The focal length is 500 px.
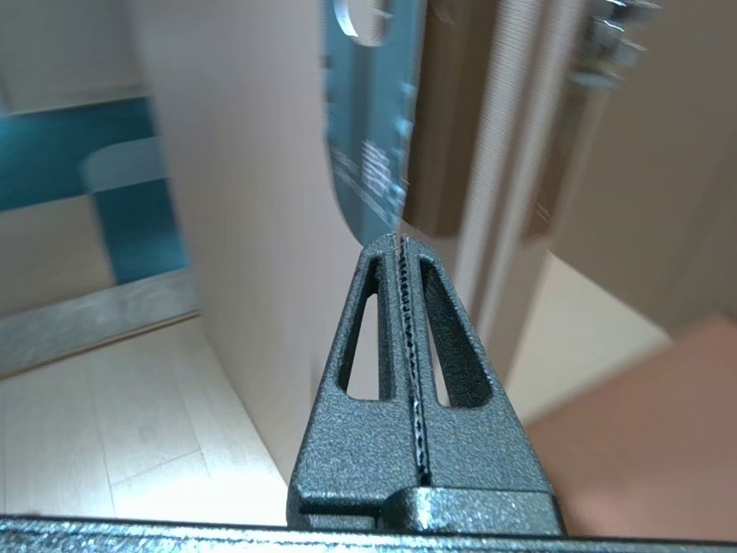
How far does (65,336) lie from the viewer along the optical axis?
1378mm

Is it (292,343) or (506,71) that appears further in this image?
(292,343)

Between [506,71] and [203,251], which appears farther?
[203,251]

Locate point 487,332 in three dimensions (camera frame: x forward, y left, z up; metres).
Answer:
(0.341, -0.081, -0.038)

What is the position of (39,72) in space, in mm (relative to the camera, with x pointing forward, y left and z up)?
(2600, 1772, 1098)

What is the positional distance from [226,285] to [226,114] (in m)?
0.404

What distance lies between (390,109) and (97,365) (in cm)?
132.7

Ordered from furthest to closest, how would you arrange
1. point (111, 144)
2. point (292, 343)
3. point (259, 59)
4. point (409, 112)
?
point (111, 144) → point (292, 343) → point (259, 59) → point (409, 112)

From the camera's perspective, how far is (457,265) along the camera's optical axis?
0.326m

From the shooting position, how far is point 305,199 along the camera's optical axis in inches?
19.76

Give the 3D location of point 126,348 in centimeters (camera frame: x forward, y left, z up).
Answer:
(134.6, 66.9, -19.8)

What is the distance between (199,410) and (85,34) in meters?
2.445

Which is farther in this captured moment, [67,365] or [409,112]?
[67,365]

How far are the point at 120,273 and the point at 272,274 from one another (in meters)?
1.150

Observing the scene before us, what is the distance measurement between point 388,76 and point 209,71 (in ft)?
1.551

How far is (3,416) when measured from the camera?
46.19 inches

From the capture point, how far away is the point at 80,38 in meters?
2.624

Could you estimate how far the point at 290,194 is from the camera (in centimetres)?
53.0

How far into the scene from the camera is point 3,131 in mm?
2456

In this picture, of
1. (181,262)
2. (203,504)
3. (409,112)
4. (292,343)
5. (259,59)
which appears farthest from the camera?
(181,262)

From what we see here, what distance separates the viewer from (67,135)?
2.432 metres

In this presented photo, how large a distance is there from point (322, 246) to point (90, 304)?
1.266m

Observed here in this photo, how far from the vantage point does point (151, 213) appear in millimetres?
1893
